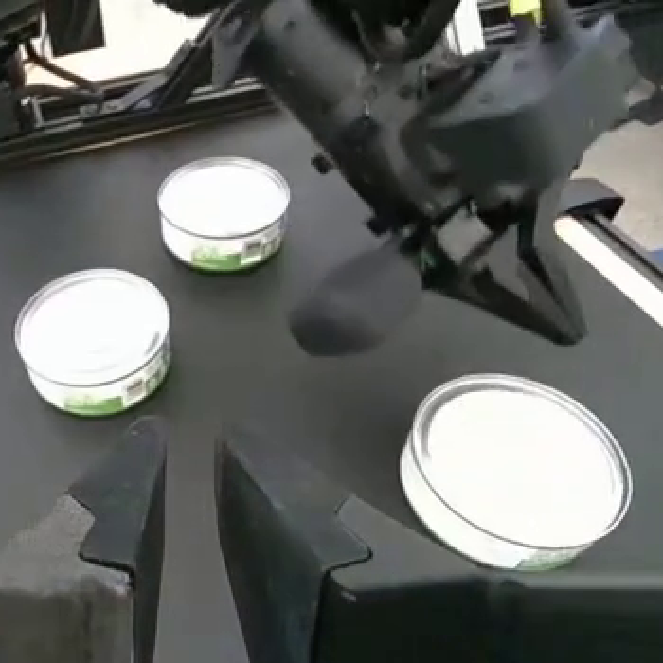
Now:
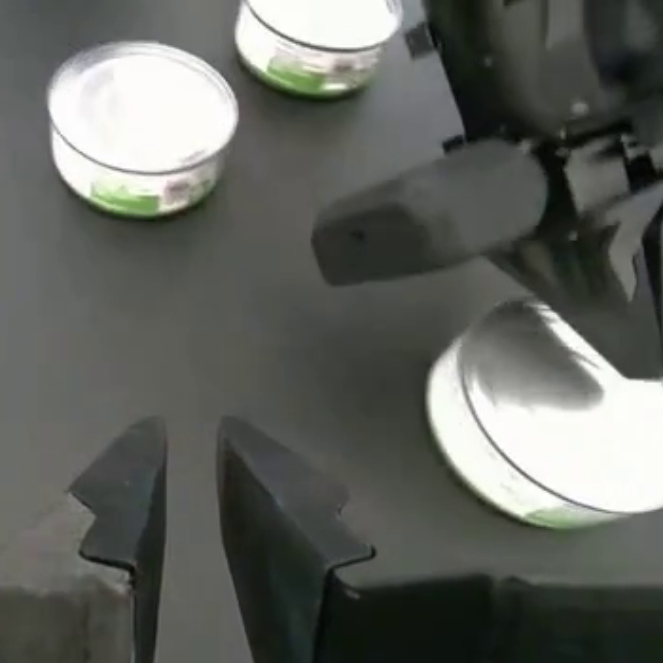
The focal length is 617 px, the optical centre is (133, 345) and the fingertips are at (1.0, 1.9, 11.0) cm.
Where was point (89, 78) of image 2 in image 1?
[43, 315]
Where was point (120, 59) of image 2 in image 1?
[63, 292]
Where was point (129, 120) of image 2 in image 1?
[83, 341]
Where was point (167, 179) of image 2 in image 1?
[124, 382]
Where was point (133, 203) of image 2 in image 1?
[101, 406]
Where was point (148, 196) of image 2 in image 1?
[111, 398]
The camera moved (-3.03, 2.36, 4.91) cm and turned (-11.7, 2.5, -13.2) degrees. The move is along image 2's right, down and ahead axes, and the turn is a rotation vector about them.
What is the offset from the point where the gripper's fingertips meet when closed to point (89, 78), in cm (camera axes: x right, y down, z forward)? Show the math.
In image 1: (43, 315)
Lens distortion: small
Corrected for the turn = (43, 315) rotated by (11.7, -2.5, 13.2) degrees = (36, 162)
Disparity in y = 162 - 78 = 84 px
Pixels from centre = 162 - 345 = -183 px
Depth = (focal length * move down - pixels from centre * move ahead) / disparity = (617 * 2.36 - (-183) * 4.91) / 84 = (1456.12 - (-898.53)) / 84 = 2354.65 / 84 = 28.0 cm
Right of the camera = (x - centre x) * depth / focal length = (89 - 133) * 28.0 / 617 = -2.0 cm
Down from the camera = (y - centre y) * depth / focal length = (78 - 345) * 28.0 / 617 = -12.1 cm
From the fingertips = (right, down, depth) - fingertips = (-2.0, -12.1, 28.0) - (1.0, 1.9, 11.0) = (-3.0, -14.0, 17.0) cm
Would closing now pinch that exact spot? no
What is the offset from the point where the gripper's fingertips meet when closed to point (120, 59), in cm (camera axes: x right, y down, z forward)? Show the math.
In image 1: (63, 292)
Lens distortion: small
Corrected for the turn = (63, 292) rotated by (11.7, -2.5, 13.2) degrees = (62, 143)
Disparity in y = 143 - 59 = 84 px
Pixels from centre = 143 - 345 = -202 px
Depth = (focal length * move down - pixels from centre * move ahead) / disparity = (617 * 2.36 - (-202) * 4.91) / 84 = (1456.12 - (-991.82)) / 84 = 2447.94 / 84 = 29.1 cm
Right of the camera = (x - centre x) * depth / focal length = (120 - 133) * 29.1 / 617 = -0.6 cm
Down from the camera = (y - centre y) * depth / focal length = (59 - 345) * 29.1 / 617 = -13.5 cm
From the fingertips = (right, down, depth) - fingertips = (-0.6, -13.5, 29.1) - (1.0, 1.9, 11.0) = (-1.6, -15.4, 18.1) cm
Would closing now pinch that exact spot? no
